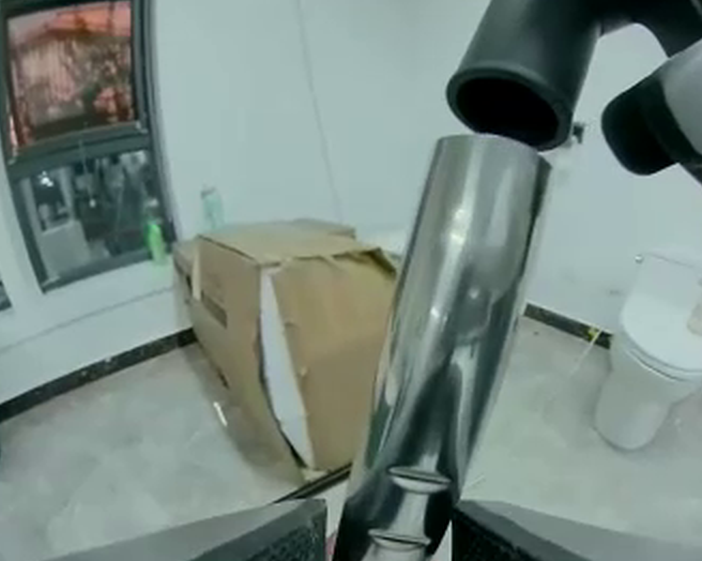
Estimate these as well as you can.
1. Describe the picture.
A shiny metal tube stands in front of the camera near black curved tubing, in a pale room with a large cardboard box, a window and a white toilet.
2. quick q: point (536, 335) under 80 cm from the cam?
no
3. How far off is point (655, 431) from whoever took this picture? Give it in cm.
73.6 cm
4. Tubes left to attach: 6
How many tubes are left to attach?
6 tubes
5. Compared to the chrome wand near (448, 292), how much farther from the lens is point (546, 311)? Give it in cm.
159.1 cm
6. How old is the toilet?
Can't tell from the photo.
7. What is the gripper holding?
It appears to be holding a shiny metal tube between its jaws.
